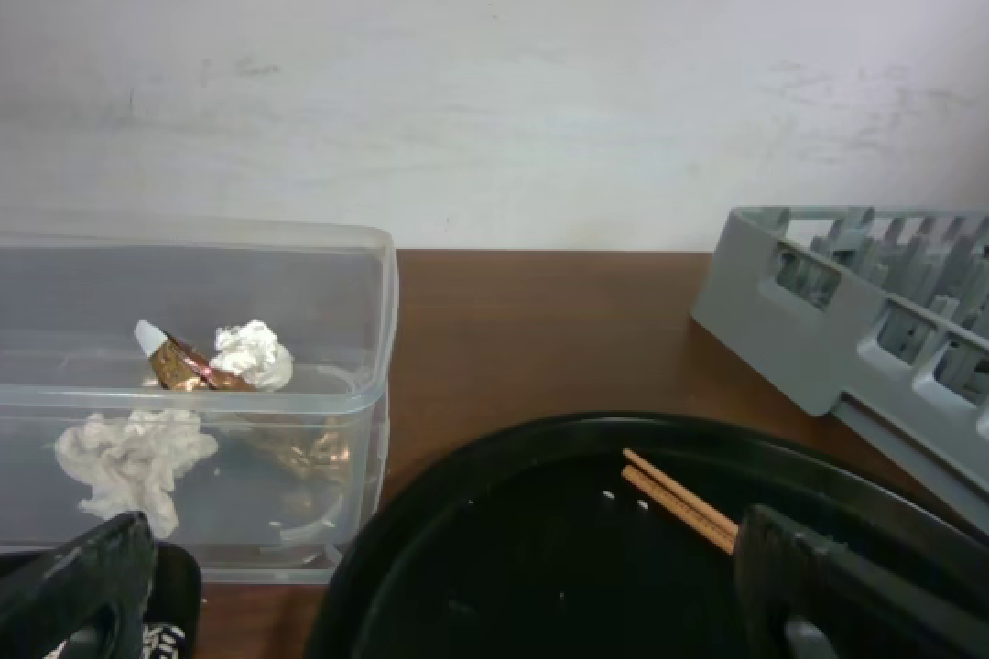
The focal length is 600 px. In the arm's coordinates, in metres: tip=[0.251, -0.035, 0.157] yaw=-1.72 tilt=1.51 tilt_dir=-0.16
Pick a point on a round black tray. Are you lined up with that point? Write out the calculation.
Round black tray: at (524, 568)
Going straight down, the gripper lands: below the image
Error right in the image ≈ 0.053 m
Error up in the image ≈ 0.128 m
Image right, in the arm's axes = (cos(yaw), sin(yaw)) = (cos(-1.72), sin(-1.72)) = (-0.149, -0.989)
Image up, in the arm's axes = (-sin(yaw), cos(yaw)) = (0.989, -0.149)
Move = error right · image right + error up · image up = 0.053 · (-0.149, -0.989) + 0.128 · (0.989, -0.149) = (0.119, -0.071) m
New position = tip + move = (0.251, -0.035) + (0.119, -0.071) = (0.370, -0.106) m
Length of the move = √(0.119² + (-0.071)²) = 0.139 m
Lined up (within 0.02 m)? 0.139 ≥ 0.02, so no
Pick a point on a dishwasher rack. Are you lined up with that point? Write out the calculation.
Dishwasher rack: at (781, 321)
Going straight down, the gripper lands: below the image
Error right in the image ≈ 0.263 m
Error up in the image ≈ 0.329 m
Image right, in the arm's axes = (cos(yaw), sin(yaw)) = (cos(-1.72), sin(-1.72)) = (-0.149, -0.989)
Image up, in the arm's axes = (-sin(yaw), cos(yaw)) = (0.989, -0.149)
Move = error right · image right + error up · image up = 0.263 · (-0.149, -0.989) + 0.329 · (0.989, -0.149) = (0.286, -0.309) m
New position = tip + move = (0.251, -0.035) + (0.286, -0.309) = (0.537, -0.344) m
Length of the move = √(0.286² + (-0.309)²) = 0.421 m
Lined up (within 0.02 m)? 0.421 ≥ 0.02, so no
